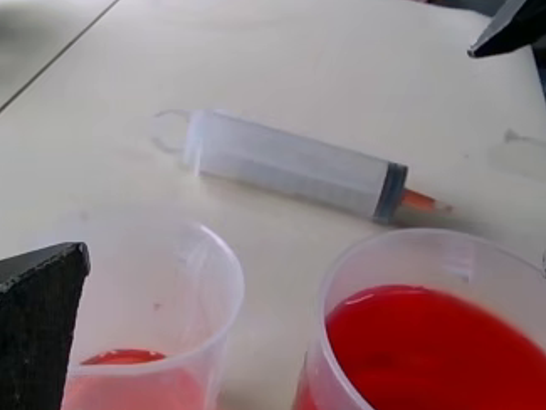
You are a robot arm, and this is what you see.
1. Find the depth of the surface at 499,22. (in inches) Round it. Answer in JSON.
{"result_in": 11}
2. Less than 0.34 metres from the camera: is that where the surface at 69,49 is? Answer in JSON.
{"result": false}
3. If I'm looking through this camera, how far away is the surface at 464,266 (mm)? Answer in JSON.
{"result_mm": 236}
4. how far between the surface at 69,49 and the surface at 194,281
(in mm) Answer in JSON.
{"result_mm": 318}
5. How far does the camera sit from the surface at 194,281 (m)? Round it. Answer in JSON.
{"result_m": 0.25}
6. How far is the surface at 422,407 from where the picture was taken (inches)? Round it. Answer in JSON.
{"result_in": 10}
